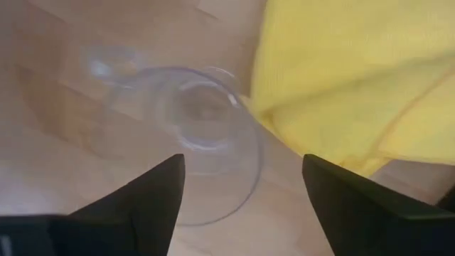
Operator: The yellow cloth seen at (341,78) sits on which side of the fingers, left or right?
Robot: right
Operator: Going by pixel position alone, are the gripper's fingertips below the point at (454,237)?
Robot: no
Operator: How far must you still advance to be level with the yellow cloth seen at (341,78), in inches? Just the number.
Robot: 2.3
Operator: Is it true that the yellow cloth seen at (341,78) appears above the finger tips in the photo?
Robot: yes
